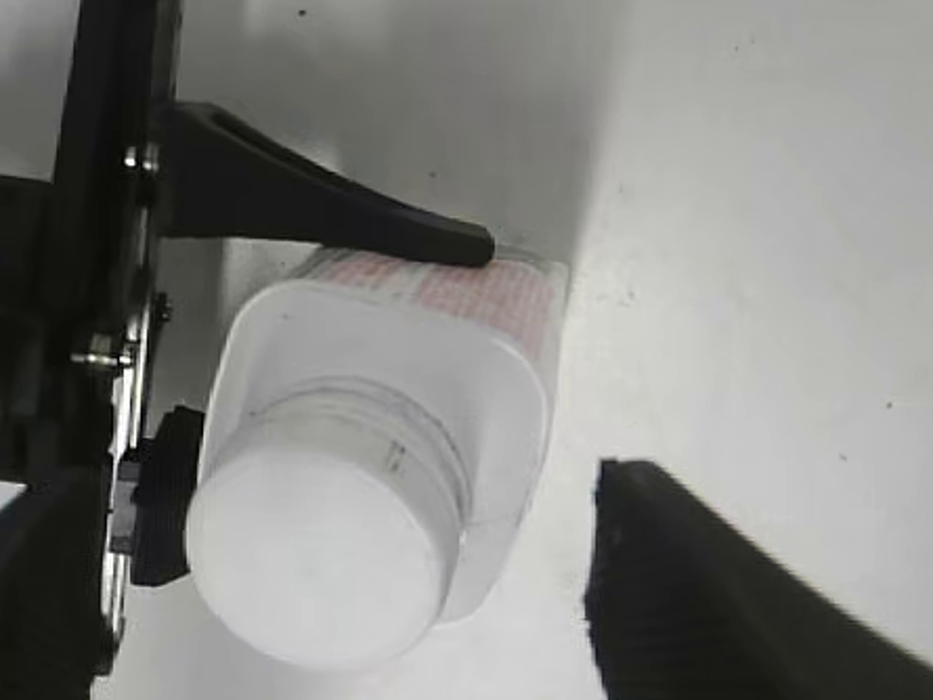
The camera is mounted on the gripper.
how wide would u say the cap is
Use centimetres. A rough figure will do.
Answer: 4 centimeters.
